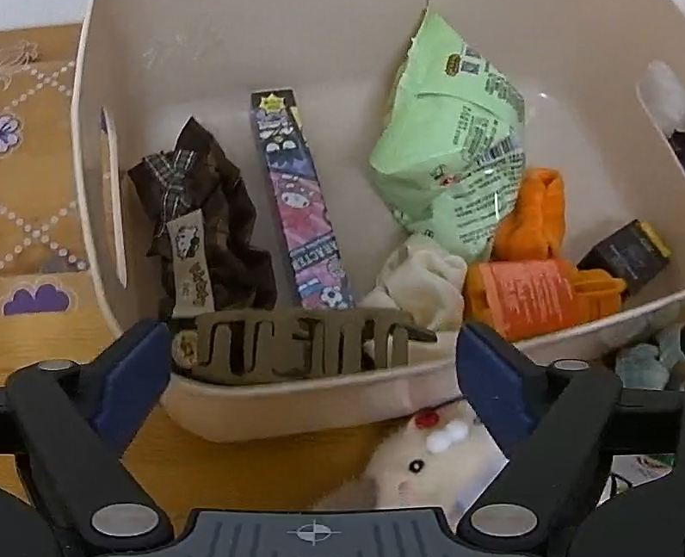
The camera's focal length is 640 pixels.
is the small black box at (627, 254) nearer to camera compared to the orange pouch at (524, 297)
a. No
b. Yes
Answer: a
i need the depth for the patterned strip pack at (300, 202)
a. 55.0 centimetres
b. 9.4 centimetres
c. 16.9 centimetres
d. 30.5 centimetres
Answer: d
What depth does the camera see the small plush at (421, 469) at?
a. 95.6 centimetres
b. 47.4 centimetres
c. 23.5 centimetres
d. 192.6 centimetres
Answer: c
Based on this photo, what's the distance between the dark plaid bow at (206, 202) and the patterned strip pack at (300, 202)?
a. 6.7 centimetres
b. 4.7 centimetres
Answer: b
Which is the more faraway one, the spot at pixel (92, 505) or the dark plaid bow at (206, 202)?
a. the spot at pixel (92, 505)
b. the dark plaid bow at (206, 202)
Answer: b
In this image, which is closer: the green snack bag at (447, 133) or the spot at pixel (604, 115)?
a. the spot at pixel (604, 115)
b. the green snack bag at (447, 133)
Answer: b
What distance separates the spot at pixel (486, 104) from the camera?
a. 124.2 centimetres
b. 29.6 centimetres
c. 254.5 centimetres
d. 60.6 centimetres
Answer: b
